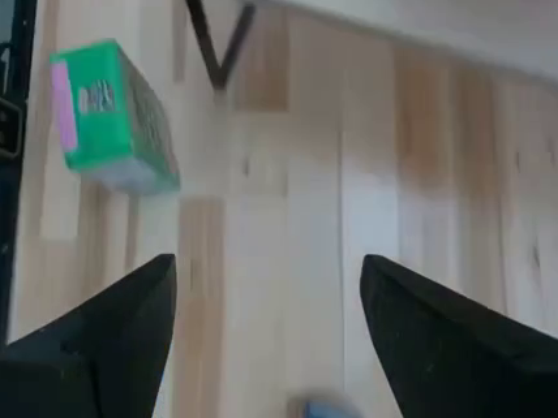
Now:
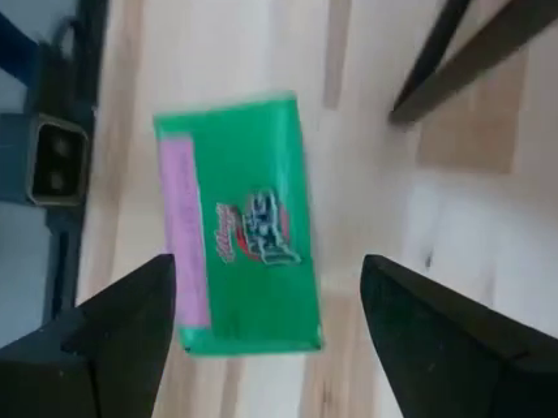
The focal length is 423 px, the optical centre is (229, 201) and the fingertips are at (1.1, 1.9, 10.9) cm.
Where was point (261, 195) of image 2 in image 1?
[99, 81]
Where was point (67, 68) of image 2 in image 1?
[5, 67]
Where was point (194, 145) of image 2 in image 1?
[68, 66]
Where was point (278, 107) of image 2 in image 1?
[108, 47]
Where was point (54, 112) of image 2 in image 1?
out of view
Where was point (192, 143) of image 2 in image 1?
[67, 65]
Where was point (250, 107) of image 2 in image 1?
[95, 46]
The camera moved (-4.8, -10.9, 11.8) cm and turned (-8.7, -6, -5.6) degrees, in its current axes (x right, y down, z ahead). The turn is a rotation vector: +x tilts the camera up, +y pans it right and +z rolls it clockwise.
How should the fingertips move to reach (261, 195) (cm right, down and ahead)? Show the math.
Same point in image 1: (99, 81)
Lens distortion: small
Corrected for the turn = (99, 81) rotated by (8.7, 6, 5.6) degrees = (156, 1)
Parallax in y = 1 − 195 = -194 px
Pixels from centre = 1 − 201 = -200 px
Depth = (focal length × move down − pixels from centre × move ahead) ÷ parallax = (423 × (-10.9) − (-200) × 11.8) ÷ (-194) = (-4610.7 − (-2360)) ÷ (-194) = -2250.7 ÷ (-194) = 11.6 cm
Right of the camera = (x − centre x) × depth ÷ focal length = (261 − 229) × 11.6 ÷ 423 = 0.9 cm
Down from the camera = (y − centre y) × depth ÷ focal length = (195 − 201) × 11.6 ÷ 423 = -0.2 cm
From the fingertips = (right, down, depth) − fingertips = (0.9, -0.2, 11.6) − (1.1, 1.9, 10.9) = (-0.2, -2.1, 0.7) cm
Would the fingertips close on that exact spot? maybe
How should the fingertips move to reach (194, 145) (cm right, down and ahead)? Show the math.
Same point in image 1: (68, 66)
Lens distortion: small
Corrected for the turn = (68, 66) rotated by (8.7, 6, 5.6) degrees = (126, -17)
Parallax in y = -17 − 145 = -162 px
Pixels from centre = -17 − 201 = -218 px
Depth = (focal length × move down − pixels from centre × move ahead) ÷ parallax = (423 × (-10.9) − (-218) × 11.8) ÷ (-162) = (-4610.7 − (-2572.4)) ÷ (-162) = -2038.3 ÷ (-162) = 12.6 cm
Right of the camera = (x − centre x) × depth ÷ focal length = (194 − 229) × 12.6 ÷ 423 = -1.0 cm
Down from the camera = (y − centre y) × depth ÷ focal length = (145 − 201) × 12.6 ÷ 423 = -1.7 cm
From the fingertips = (right, down, depth) − fingertips = (-1.0, -1.7, 12.6) − (1.1, 1.9, 10.9) = (-2.1, -3.6, 1.7) cm
Would the fingertips close on that exact spot? no
